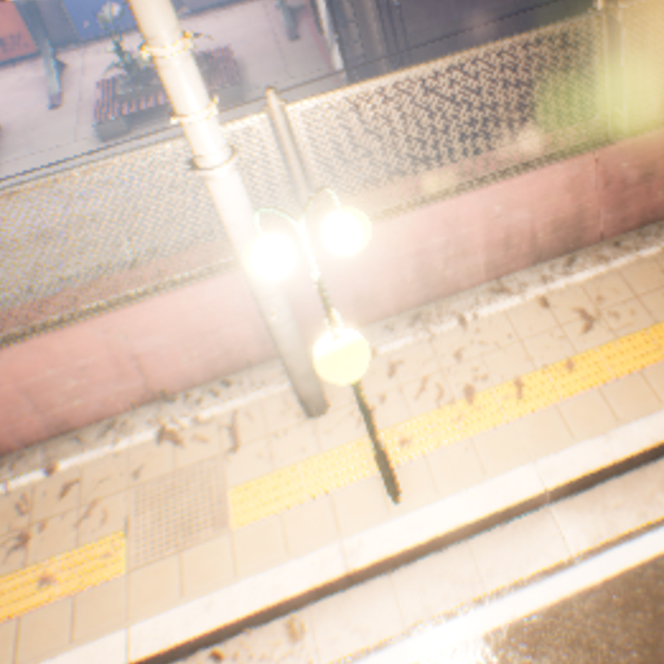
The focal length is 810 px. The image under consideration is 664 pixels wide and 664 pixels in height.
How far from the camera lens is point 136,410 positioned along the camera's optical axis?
7.05m

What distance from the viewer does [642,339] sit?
241 inches

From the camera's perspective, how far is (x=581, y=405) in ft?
19.4

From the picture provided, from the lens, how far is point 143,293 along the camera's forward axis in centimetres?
629

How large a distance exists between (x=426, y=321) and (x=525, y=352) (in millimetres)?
908

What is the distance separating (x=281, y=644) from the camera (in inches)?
224

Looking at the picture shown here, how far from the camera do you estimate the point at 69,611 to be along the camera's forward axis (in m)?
6.07

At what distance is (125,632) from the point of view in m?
5.85

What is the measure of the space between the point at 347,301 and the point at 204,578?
2.18m

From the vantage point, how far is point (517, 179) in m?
6.26

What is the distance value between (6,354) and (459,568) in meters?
3.51

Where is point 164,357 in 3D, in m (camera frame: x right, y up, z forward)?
(-1.23, -0.12, 6.76)

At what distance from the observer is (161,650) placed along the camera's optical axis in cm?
570

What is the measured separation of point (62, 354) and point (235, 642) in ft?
7.75

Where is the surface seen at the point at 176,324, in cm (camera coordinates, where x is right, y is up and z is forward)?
(-111, 12, 656)

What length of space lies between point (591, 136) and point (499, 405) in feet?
7.21

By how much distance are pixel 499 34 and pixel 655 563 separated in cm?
1468

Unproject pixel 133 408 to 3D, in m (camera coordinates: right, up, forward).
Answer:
(-1.49, -0.51, 7.06)
